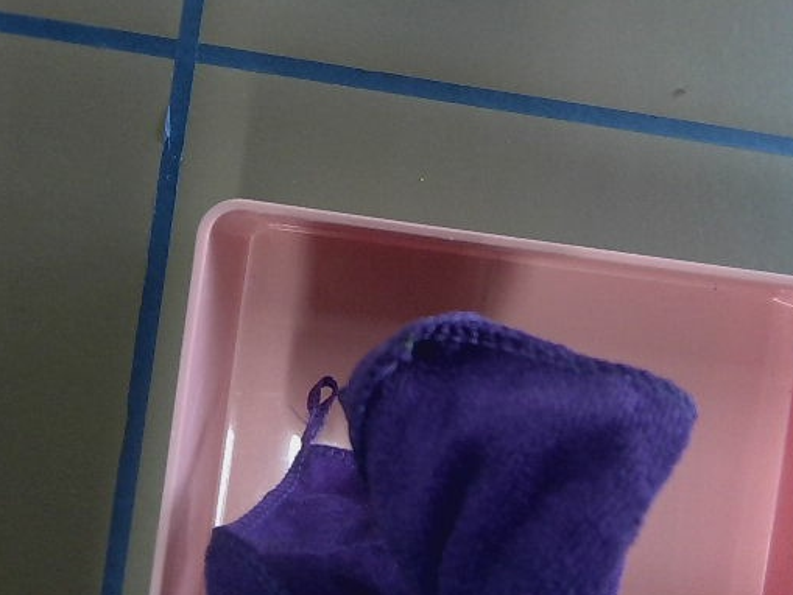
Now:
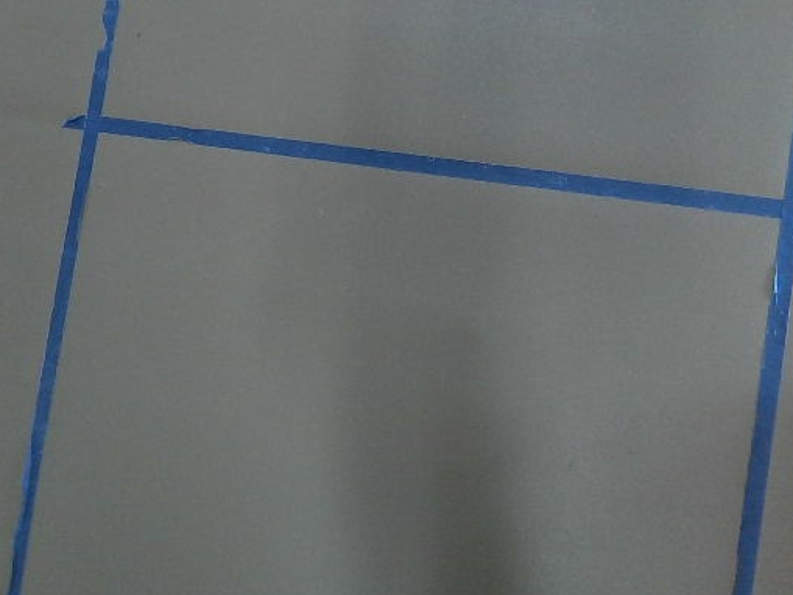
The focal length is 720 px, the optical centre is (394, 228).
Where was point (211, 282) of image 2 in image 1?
out of view
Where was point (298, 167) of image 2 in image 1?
out of view
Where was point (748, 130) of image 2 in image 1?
out of view
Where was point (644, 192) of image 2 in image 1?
[35, 28]
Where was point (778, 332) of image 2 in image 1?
[171, 174]
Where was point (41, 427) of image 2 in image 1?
out of view
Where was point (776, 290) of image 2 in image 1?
[170, 131]
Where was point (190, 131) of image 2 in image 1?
out of view
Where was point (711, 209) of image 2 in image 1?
[105, 47]
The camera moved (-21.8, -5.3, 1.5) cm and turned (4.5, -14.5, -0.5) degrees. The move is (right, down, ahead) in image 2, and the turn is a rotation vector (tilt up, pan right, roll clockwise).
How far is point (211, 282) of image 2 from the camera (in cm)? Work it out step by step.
In image 1: out of view, so can't triangulate
Depth by eye ≈ 42.4 cm
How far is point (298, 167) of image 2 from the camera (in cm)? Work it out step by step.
In image 1: out of view, so can't triangulate
Depth by eye ≈ 42.1 cm
